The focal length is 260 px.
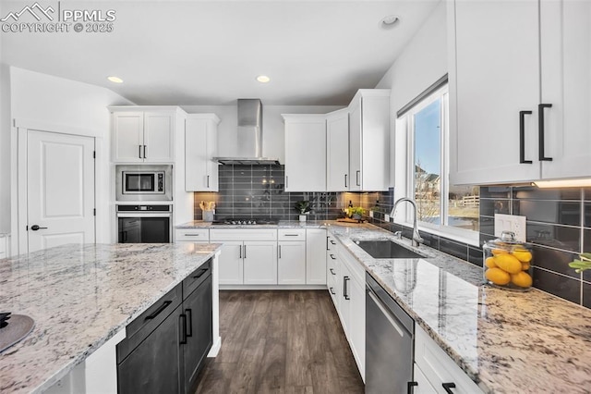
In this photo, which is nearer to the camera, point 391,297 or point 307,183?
point 391,297

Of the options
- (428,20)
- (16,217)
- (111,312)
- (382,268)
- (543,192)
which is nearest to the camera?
(111,312)

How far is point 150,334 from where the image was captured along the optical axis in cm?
111

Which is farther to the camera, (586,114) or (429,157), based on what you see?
(429,157)

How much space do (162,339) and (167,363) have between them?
14 cm

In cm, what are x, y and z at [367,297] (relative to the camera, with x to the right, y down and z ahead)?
(43, 60, 153)

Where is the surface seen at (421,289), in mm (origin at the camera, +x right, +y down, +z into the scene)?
(546, 402, 1107)

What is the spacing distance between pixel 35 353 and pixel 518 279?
1657 mm

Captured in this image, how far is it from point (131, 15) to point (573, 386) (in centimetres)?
285

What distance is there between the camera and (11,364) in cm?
61

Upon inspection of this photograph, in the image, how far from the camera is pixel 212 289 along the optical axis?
1.97 m

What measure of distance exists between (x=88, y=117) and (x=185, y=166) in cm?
122

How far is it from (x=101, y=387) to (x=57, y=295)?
47 centimetres

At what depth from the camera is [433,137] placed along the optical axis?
85.0 inches

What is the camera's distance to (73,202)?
3062mm

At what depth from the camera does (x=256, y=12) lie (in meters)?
1.86

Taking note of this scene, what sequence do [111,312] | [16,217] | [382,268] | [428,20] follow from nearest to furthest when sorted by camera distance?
[111,312] < [382,268] < [428,20] < [16,217]

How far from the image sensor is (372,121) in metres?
2.78

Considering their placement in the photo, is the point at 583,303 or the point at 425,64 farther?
the point at 425,64

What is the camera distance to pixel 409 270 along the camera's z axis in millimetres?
1386

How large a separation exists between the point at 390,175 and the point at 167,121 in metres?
2.86

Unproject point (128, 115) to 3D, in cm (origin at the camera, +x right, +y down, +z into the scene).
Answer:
(-217, -106, 333)

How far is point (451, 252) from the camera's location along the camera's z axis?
171 cm
